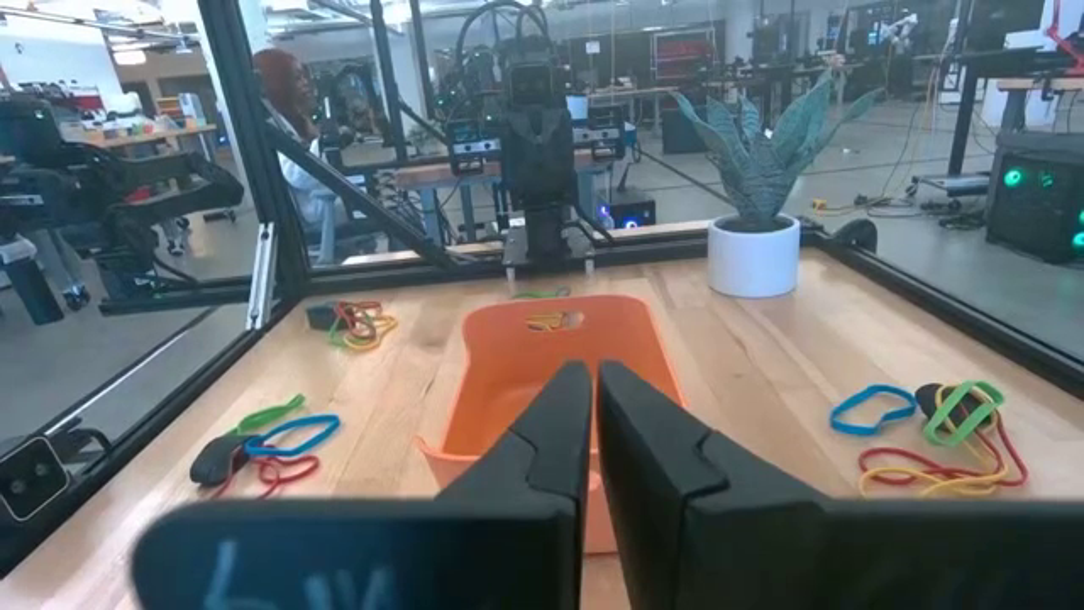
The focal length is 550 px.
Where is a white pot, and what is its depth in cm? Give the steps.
Position in the image: (751, 256)
Edge pixels: (708, 255), (798, 255)
Span in pixels = 798 - 708 = 90 px
Actual span: about 9.4 cm
Distance = focal length * actual span / span in pixels = 550 * 9.4 / 90 = 57.4 cm
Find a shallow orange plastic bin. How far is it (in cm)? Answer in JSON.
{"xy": [525, 336], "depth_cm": 45.1}
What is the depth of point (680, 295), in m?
0.639
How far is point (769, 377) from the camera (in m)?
0.454
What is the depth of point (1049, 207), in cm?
264.6
